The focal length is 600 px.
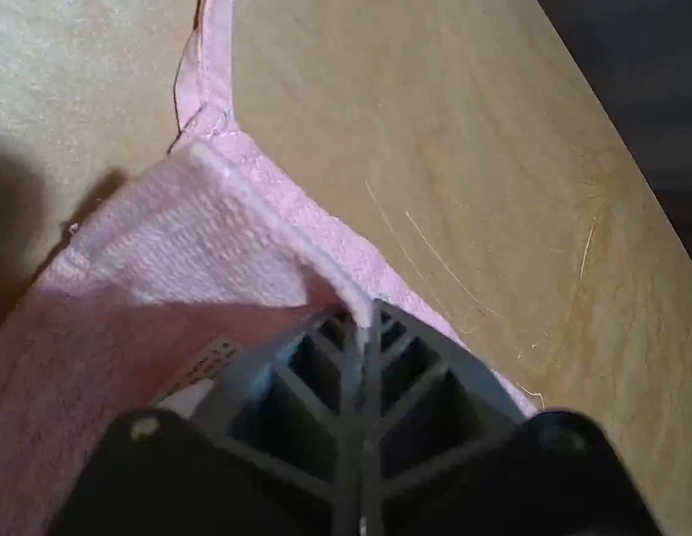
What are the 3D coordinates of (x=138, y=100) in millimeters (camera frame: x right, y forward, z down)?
(-57, 158, -44)

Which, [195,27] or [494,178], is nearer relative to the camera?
[195,27]

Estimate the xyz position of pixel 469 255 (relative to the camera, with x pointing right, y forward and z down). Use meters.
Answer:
(0.052, 0.256, -0.004)

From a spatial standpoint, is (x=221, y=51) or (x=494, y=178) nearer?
(x=221, y=51)

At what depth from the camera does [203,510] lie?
7.1 cm

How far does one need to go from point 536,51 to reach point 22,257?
245 mm

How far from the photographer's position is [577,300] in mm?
317

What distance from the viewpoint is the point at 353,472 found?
8.4 cm

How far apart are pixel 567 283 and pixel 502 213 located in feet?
0.23

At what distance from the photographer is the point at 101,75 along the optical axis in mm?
152

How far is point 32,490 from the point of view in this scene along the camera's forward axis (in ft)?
0.47

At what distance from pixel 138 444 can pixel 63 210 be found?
9.0 centimetres

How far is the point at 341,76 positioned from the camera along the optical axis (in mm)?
203

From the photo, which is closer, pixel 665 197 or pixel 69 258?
pixel 69 258

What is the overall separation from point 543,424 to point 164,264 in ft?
0.33

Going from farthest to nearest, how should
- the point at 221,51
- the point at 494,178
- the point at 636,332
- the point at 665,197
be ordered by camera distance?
the point at 665,197 > the point at 636,332 > the point at 494,178 > the point at 221,51

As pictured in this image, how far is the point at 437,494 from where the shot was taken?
0.259 ft

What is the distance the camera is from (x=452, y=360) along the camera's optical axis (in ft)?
0.34

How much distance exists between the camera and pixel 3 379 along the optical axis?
0.465 ft

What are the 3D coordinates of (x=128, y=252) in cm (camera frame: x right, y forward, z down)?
(-5.3, 14.9, -0.3)

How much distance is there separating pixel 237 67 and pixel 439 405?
4.76 inches

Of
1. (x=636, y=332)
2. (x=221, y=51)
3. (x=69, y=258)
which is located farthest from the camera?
(x=636, y=332)

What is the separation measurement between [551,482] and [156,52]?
14.5cm
